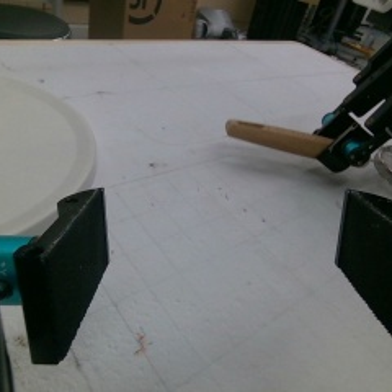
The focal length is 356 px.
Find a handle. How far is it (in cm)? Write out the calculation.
Position in the image: (276, 137)
Endpoints: (225, 125), (322, 149)
Size in pixels = √((322 − 225)² + (149 − 125)²) = 100 px
Actual size ≈ 8.1 cm
Distance = focal length × actual size ÷ size in pixels = 356 × 8.1 ÷ 100 = 28.8 cm
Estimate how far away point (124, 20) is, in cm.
168.6
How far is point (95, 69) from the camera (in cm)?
38.0
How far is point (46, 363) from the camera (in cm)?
7.2
